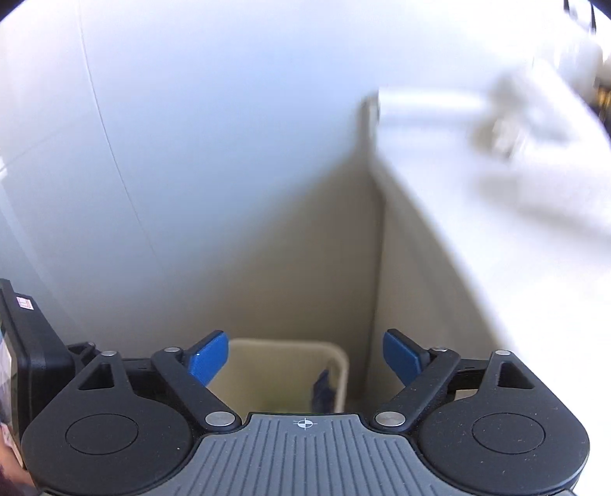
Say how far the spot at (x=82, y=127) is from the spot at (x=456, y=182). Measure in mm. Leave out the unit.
421
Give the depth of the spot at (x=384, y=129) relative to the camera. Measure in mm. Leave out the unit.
314
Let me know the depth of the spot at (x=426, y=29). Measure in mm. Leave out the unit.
239
